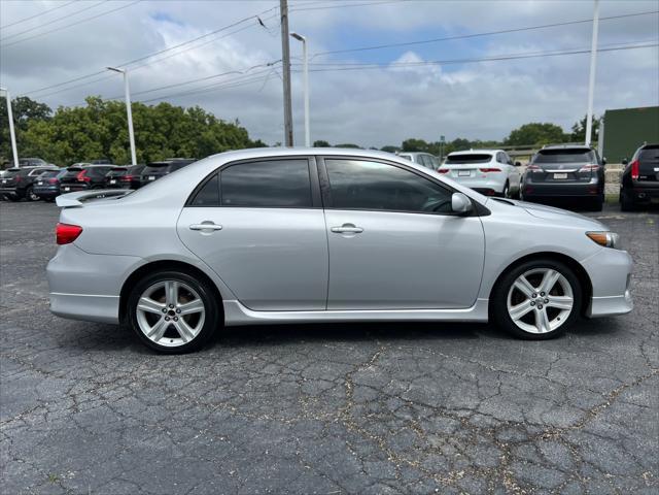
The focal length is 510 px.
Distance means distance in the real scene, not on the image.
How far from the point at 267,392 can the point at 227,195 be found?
61.0 inches

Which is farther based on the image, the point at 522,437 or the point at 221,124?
the point at 221,124

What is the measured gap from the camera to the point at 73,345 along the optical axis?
4234 mm

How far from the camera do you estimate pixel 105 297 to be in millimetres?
3850

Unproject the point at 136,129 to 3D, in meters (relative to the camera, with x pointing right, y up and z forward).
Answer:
(-21.27, 12.99, 55.75)

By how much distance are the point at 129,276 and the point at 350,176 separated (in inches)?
73.6

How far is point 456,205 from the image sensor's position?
3816 millimetres

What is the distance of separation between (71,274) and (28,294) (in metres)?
2.74

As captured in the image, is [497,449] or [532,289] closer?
[497,449]

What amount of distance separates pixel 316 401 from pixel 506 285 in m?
1.82

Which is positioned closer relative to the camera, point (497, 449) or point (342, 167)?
point (497, 449)

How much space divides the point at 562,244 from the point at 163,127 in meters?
60.8

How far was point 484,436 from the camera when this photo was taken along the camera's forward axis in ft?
9.01

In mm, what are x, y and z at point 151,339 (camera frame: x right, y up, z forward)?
(-1366, -709, 3891)

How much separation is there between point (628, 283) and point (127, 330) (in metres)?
4.32

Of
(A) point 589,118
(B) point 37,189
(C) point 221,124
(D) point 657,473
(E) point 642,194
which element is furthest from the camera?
(C) point 221,124

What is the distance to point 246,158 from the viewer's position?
160 inches

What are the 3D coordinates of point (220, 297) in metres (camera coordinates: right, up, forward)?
(-0.84, -0.39, 3.92)

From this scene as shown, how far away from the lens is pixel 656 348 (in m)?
3.96

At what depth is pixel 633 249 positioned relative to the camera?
311 inches

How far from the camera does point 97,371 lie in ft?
12.1

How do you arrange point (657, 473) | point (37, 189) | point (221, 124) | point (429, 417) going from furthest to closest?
point (221, 124), point (37, 189), point (429, 417), point (657, 473)

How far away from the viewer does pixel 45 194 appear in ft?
76.3
